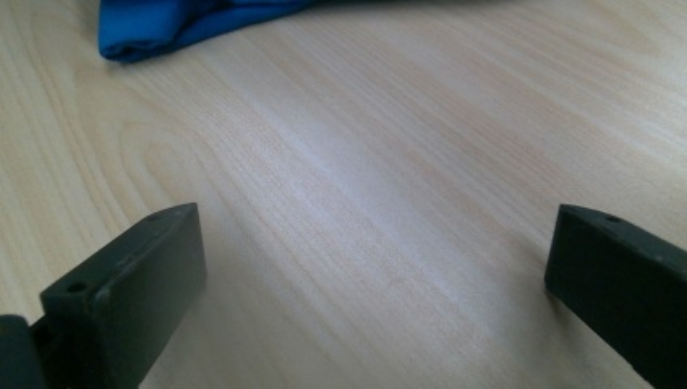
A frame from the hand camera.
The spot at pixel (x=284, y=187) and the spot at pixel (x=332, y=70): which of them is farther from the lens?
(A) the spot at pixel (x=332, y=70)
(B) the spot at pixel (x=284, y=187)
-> (A) the spot at pixel (x=332, y=70)
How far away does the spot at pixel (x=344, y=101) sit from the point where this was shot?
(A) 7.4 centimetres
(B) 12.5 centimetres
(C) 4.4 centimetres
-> (B) 12.5 centimetres
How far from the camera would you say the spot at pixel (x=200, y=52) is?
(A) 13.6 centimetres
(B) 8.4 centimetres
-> (A) 13.6 centimetres
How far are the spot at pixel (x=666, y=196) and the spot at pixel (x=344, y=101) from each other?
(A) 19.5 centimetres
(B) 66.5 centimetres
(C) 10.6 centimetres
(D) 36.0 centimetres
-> (C) 10.6 centimetres
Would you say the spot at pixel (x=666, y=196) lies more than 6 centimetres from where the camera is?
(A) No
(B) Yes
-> (B) Yes
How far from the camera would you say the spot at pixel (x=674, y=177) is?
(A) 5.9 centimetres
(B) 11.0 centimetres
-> (B) 11.0 centimetres
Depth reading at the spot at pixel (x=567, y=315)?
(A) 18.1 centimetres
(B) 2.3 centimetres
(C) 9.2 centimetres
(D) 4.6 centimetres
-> (C) 9.2 centimetres
